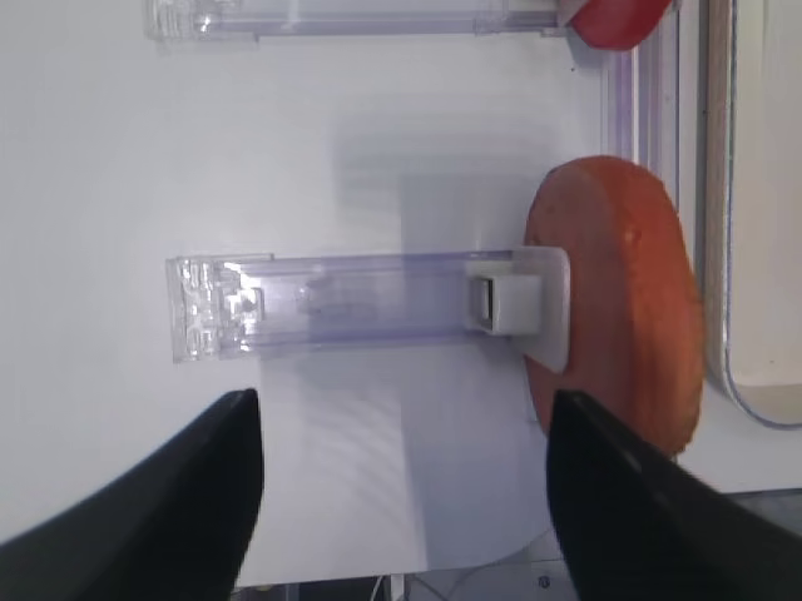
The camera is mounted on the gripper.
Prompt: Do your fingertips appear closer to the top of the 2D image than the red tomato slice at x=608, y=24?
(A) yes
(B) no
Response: B

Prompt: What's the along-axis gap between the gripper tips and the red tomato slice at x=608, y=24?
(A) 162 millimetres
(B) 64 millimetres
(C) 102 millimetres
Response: C

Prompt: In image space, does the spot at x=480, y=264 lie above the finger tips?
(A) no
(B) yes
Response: B

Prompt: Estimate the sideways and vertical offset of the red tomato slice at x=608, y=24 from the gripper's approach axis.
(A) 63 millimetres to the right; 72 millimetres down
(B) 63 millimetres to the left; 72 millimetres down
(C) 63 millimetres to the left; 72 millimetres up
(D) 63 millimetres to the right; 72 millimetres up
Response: D

